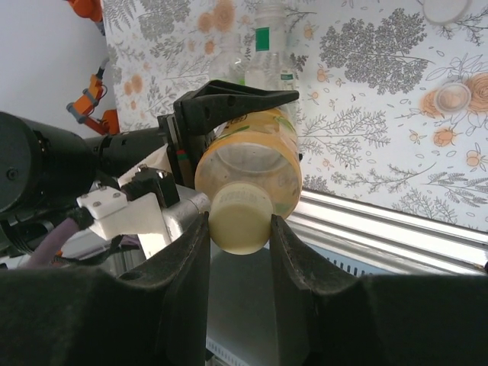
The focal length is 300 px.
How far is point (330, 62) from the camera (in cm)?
38.8
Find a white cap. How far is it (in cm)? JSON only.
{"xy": [241, 211], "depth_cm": 13.5}
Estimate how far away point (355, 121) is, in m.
0.39
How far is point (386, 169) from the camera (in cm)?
38.1
